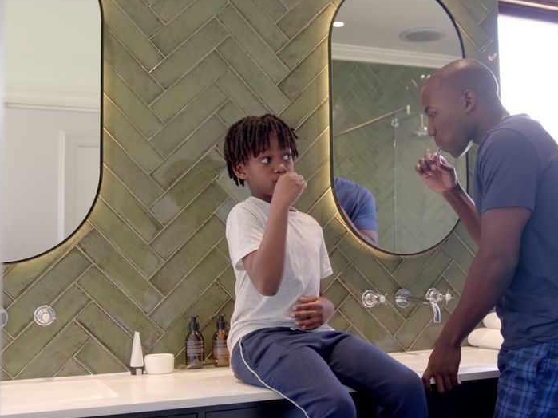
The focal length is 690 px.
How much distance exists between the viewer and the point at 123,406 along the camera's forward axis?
5.07 feet

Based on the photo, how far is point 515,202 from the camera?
5.02 ft

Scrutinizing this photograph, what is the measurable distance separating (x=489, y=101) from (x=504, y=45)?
1.40 m

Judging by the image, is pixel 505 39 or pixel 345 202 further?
pixel 505 39

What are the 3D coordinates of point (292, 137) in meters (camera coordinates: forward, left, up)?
(2.12, -0.04, 0.22)

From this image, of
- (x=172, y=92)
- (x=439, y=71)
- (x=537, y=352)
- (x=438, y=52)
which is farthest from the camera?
(x=438, y=52)

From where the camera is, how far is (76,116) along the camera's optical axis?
2.16 meters

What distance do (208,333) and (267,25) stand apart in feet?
3.49

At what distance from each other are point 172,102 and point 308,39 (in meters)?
0.56

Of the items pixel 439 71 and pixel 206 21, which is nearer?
pixel 439 71

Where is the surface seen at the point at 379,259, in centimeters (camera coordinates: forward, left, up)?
(250, -37, -18)

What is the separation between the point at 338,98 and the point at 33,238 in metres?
1.13

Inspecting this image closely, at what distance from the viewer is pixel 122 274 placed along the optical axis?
2.15 m

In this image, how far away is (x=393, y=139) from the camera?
8.46 feet

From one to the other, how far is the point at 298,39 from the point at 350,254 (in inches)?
30.7

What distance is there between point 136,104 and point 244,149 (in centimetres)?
40

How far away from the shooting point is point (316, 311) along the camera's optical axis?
73.5 inches

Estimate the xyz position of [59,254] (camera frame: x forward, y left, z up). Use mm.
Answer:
(2098, 648, -134)

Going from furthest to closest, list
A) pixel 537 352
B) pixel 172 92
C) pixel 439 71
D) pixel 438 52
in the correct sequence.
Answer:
pixel 438 52, pixel 172 92, pixel 439 71, pixel 537 352

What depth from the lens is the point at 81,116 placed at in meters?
2.16

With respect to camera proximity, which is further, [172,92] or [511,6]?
[511,6]

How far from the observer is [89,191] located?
2144mm

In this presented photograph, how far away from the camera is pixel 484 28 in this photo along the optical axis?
2789 mm
